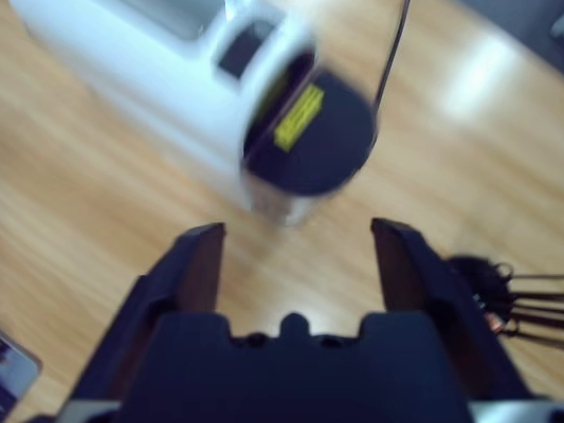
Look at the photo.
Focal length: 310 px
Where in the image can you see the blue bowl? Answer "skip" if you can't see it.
skip
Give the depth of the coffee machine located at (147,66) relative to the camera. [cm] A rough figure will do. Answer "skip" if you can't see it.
20cm
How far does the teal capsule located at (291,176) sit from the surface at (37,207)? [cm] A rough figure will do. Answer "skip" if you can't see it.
skip
